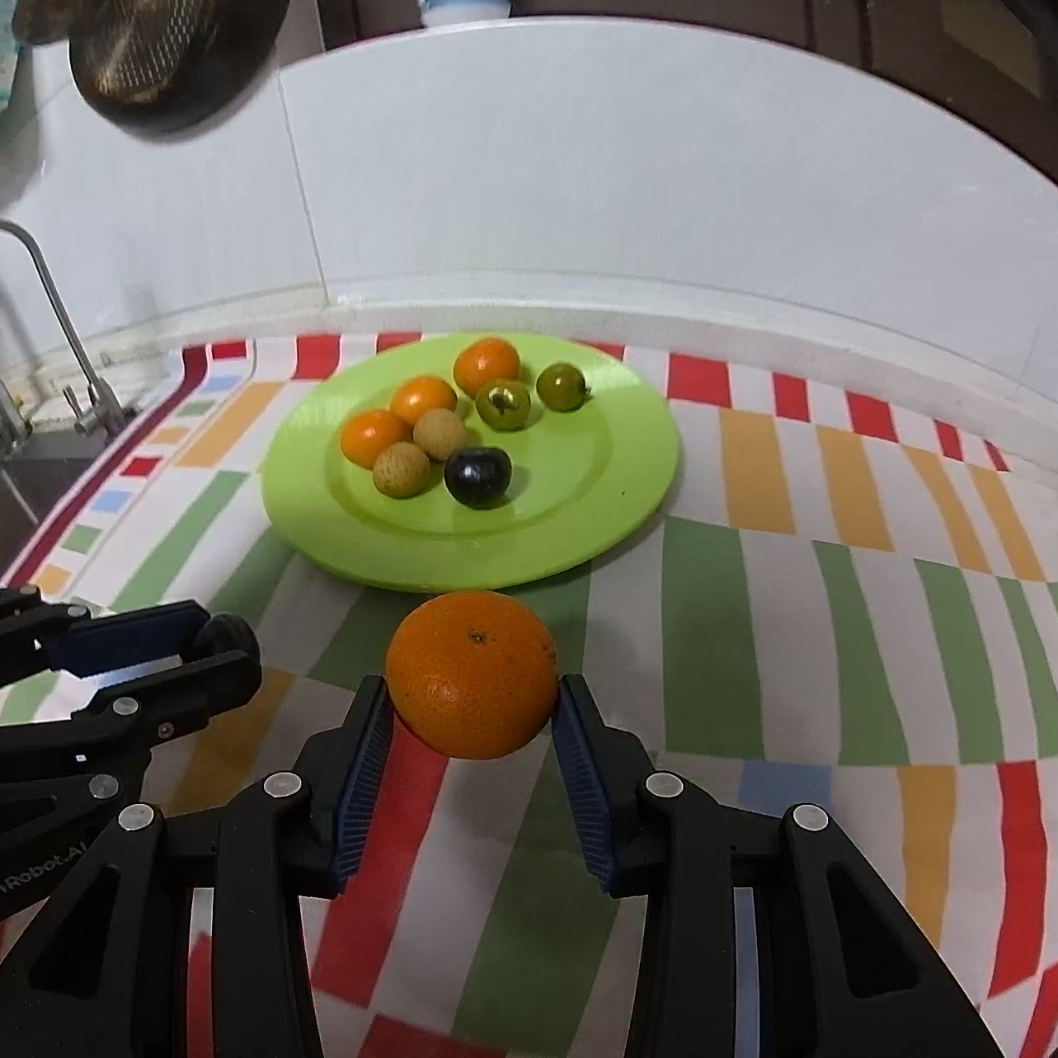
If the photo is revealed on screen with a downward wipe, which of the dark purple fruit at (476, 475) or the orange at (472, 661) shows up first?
The dark purple fruit.

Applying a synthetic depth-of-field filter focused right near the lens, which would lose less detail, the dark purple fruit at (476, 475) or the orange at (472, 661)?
The orange.

